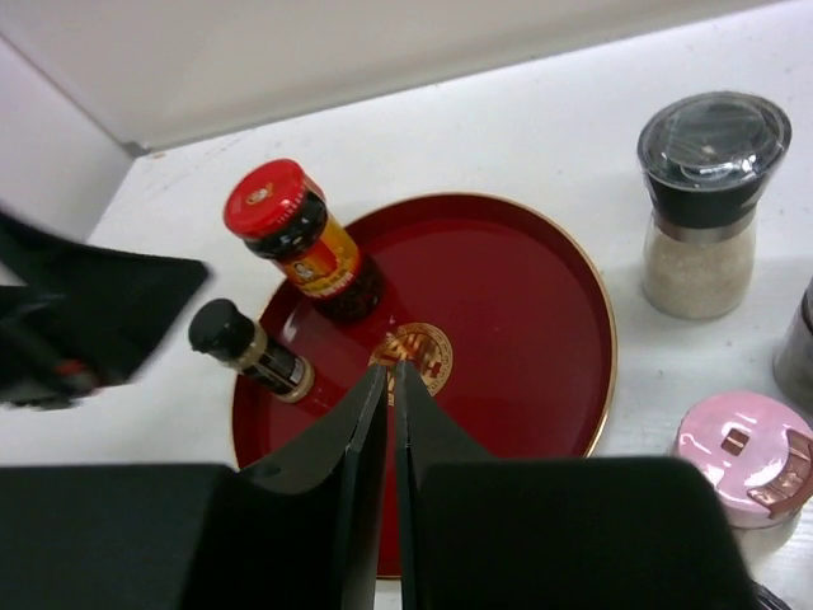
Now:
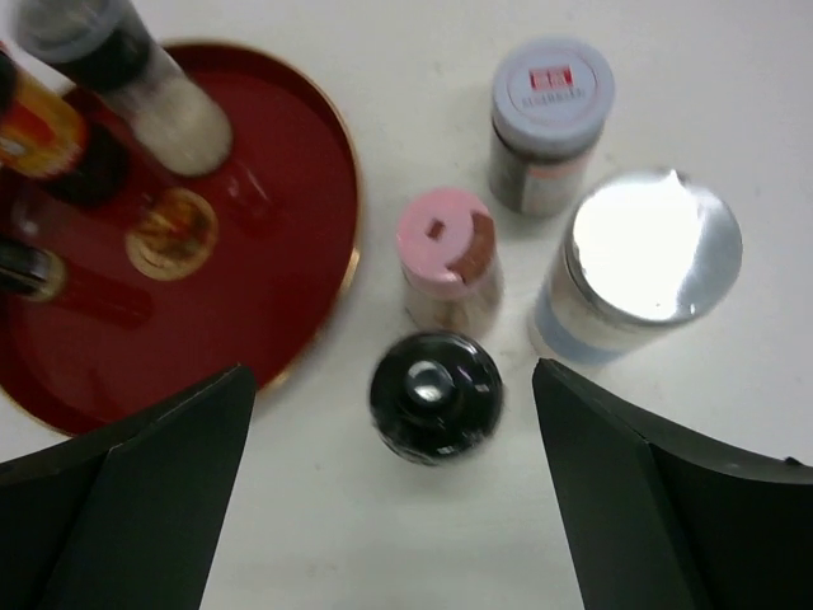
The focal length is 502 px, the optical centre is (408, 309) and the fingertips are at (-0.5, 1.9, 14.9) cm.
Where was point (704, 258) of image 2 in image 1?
out of view
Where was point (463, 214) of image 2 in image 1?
[775, 431]
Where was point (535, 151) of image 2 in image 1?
out of view
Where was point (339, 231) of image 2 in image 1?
[584, 387]
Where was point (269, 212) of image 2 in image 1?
[504, 358]
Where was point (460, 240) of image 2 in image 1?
[770, 463]
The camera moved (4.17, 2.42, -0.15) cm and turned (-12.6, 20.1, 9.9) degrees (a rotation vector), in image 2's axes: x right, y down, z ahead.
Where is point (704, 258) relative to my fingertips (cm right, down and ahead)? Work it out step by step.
In image 1: out of view, so can't triangulate
Estimated depth ≈ 16.7 cm
Right of the camera ≈ 10.0 cm
Down from the camera ≈ -1.7 cm
From the fingertips = (right, down, depth) - fingertips = (10.0, -1.7, 16.7) - (-0.5, 1.9, 14.9) = (10.5, -3.6, 1.8) cm
Between the fingers? no
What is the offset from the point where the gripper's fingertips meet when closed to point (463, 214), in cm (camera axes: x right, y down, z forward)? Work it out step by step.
In image 1: (775, 431)
Lens distortion: small
Without the rotation = (775, 431) rotated by (12.6, -20.1, -9.9) degrees = (553, 268)
Parallax in x = 553 - 463 = 90 px
Pixels from centre = 553 - 408 = 145 px
Depth = (focal length · move right - pixels from centre · move ahead) / parallax = (502 · 4.17 - 145 · (-0.15)) / 90 = (2093.34 - (-21.75)) / 90 = 2115.09 / 90 = 23.5 cm
Right of the camera = (x - centre x) · depth / focal length = (463 - 408) · 23.5 / 502 = 2.6 cm
Down from the camera = (y - centre y) · depth / focal length = (214 - 309) · 23.5 / 502 = -4.4 cm
From the fingertips = (right, down, depth) - fingertips = (2.6, -4.4, 23.5) - (-0.5, 1.9, 14.9) = (3.1, -6.3, 8.6) cm
Between the fingers? no
